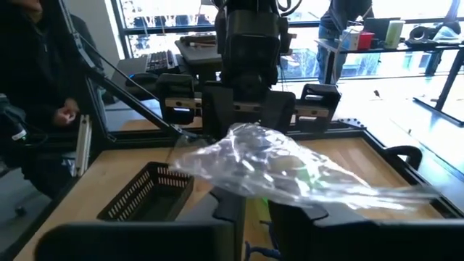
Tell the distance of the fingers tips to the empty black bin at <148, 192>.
425 millimeters.

